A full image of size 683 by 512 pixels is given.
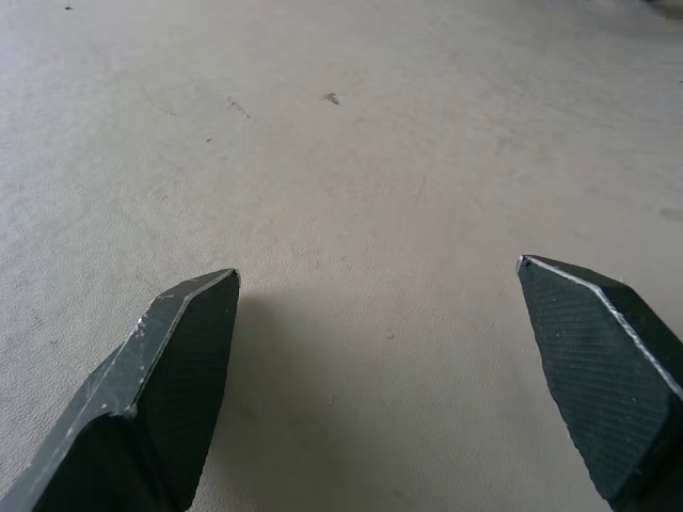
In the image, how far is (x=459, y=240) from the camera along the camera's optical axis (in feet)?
0.406

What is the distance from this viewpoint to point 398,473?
84mm

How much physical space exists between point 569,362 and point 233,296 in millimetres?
71

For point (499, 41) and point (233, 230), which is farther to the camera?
point (499, 41)

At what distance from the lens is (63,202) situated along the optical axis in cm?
12.1

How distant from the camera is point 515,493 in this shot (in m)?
0.083

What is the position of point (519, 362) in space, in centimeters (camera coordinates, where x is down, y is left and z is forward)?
(2.5, -4.2, 10.0)

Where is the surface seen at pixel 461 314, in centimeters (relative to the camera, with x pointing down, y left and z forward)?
(1.4, -3.1, 10.8)

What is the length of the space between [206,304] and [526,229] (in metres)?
0.097

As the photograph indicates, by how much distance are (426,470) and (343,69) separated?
0.154m

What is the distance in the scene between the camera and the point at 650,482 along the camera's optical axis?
6.1 centimetres

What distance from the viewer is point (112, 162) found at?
132 mm

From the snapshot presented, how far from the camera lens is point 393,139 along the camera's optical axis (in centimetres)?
15.2

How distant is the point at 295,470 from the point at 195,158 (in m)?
0.099

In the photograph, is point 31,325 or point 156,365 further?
point 31,325

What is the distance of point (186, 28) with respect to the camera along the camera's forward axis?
0.610ft

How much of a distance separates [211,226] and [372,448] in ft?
0.241

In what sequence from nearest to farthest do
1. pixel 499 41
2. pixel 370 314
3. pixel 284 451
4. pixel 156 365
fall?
pixel 156 365, pixel 284 451, pixel 370 314, pixel 499 41

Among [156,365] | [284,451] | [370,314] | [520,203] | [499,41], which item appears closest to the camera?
[156,365]

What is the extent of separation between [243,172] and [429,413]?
9.0 centimetres

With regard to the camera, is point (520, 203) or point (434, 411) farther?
point (520, 203)

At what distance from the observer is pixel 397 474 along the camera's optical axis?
0.084 m

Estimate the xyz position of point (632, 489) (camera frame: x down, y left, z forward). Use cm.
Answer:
(3.6, -4.5, 6.4)
